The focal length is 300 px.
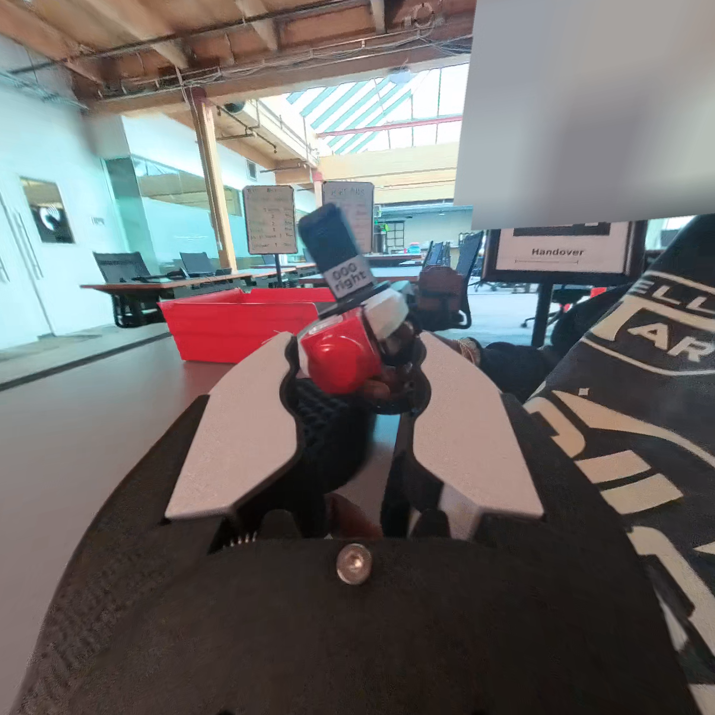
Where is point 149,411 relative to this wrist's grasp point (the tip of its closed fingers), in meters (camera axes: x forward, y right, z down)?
(0.207, -0.242, 0.073)

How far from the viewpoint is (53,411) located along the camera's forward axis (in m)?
0.360

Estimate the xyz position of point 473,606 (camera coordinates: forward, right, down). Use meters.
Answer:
(0.045, 0.017, 0.037)

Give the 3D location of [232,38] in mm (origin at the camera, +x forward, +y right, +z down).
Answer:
(3636, -1519, -3866)

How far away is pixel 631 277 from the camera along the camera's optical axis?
510 millimetres

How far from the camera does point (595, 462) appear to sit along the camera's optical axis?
19.3 cm

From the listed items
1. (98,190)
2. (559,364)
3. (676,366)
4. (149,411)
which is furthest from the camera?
(98,190)

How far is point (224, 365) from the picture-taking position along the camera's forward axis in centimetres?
50.2

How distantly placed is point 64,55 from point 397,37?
397.0cm

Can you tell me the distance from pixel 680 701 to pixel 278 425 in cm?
8.0

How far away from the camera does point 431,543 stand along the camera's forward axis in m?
0.052

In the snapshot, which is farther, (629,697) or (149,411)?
(149,411)

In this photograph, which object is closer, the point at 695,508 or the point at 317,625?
the point at 317,625

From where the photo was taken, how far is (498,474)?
2.67 inches

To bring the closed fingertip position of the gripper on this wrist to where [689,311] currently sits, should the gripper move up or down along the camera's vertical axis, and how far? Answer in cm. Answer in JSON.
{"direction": "up", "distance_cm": 2.1}

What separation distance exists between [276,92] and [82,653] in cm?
526.0

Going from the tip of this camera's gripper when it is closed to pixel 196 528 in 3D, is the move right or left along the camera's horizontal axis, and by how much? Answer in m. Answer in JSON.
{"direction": "left", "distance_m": 0.031}

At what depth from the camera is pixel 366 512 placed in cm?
19.9

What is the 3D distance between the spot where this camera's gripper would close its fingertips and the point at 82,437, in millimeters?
332

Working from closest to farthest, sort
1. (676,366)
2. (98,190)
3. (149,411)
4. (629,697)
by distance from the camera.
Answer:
(629,697)
(676,366)
(149,411)
(98,190)

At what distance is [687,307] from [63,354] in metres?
0.908

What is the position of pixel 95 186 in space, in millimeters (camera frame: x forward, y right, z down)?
(4577, -3992, -2611)

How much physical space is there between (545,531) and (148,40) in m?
5.242

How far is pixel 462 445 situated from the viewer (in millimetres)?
75

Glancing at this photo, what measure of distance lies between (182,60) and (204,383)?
5342 mm

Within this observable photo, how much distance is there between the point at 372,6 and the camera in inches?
116.24

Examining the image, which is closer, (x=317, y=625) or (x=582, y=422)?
(x=317, y=625)
